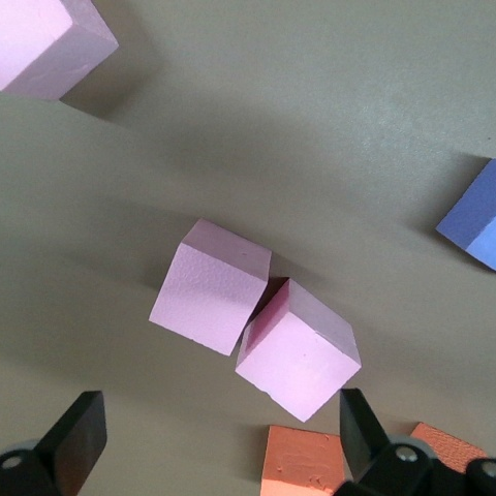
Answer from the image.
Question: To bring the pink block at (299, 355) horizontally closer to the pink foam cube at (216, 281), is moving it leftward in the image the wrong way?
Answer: no

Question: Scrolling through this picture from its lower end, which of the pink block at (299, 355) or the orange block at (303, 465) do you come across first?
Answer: the orange block

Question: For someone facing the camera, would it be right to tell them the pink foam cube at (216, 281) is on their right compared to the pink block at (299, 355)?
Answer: yes

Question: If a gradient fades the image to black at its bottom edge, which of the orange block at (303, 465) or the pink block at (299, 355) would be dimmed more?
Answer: the orange block

